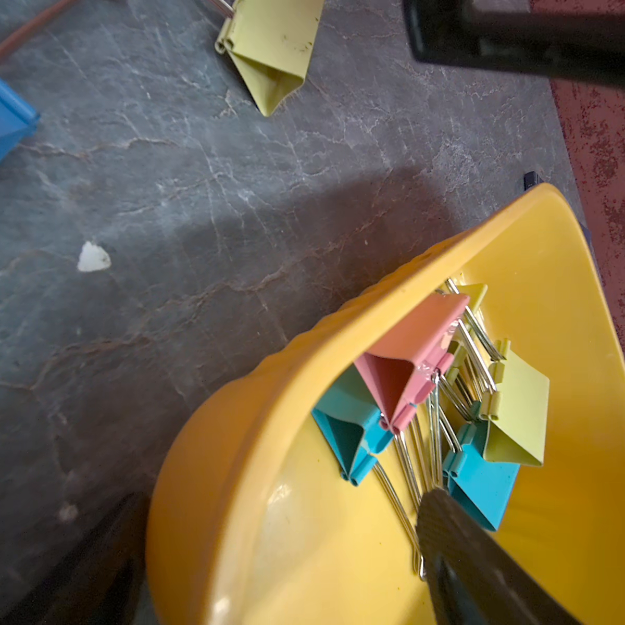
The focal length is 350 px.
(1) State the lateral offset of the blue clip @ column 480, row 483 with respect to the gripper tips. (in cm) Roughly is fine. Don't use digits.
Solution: right nine centimetres
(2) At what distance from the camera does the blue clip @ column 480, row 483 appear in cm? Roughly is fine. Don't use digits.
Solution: seventeen centimetres
